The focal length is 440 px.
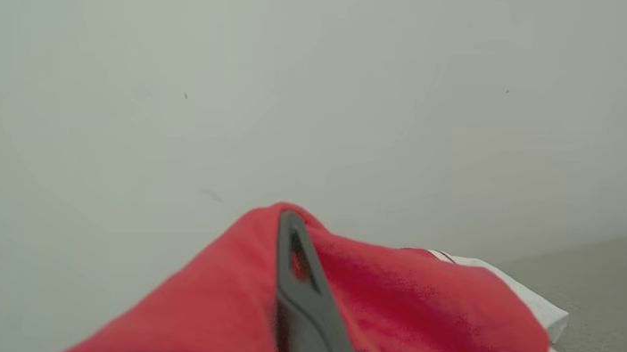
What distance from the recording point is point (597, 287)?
17.75 inches

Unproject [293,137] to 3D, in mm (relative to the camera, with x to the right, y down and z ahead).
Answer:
(-34, -61, 703)

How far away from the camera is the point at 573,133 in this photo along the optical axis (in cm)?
82.4

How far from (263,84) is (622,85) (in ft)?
2.139

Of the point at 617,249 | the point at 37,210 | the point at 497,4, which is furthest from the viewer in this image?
the point at 497,4

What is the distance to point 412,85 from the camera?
730 millimetres

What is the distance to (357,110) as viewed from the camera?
71.8cm

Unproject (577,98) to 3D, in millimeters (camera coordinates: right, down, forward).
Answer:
(465, -137, 809)

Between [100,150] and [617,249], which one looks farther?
[100,150]

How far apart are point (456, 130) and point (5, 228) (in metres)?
0.741

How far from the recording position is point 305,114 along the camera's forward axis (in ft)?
2.294

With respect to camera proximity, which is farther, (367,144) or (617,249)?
(367,144)

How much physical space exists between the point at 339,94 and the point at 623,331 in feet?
1.563

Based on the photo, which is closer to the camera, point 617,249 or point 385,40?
point 617,249

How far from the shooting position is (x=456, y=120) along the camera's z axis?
2.503 ft

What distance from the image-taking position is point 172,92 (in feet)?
2.108

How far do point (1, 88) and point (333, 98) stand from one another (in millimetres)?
485

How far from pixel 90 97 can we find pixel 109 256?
24.9 centimetres

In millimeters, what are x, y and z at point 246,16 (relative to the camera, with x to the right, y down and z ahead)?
(-100, -234, 646)

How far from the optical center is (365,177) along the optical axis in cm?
74.9

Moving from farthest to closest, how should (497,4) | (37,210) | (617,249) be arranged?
(497,4), (37,210), (617,249)

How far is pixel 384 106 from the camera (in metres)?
0.728

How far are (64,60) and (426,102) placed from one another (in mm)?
559
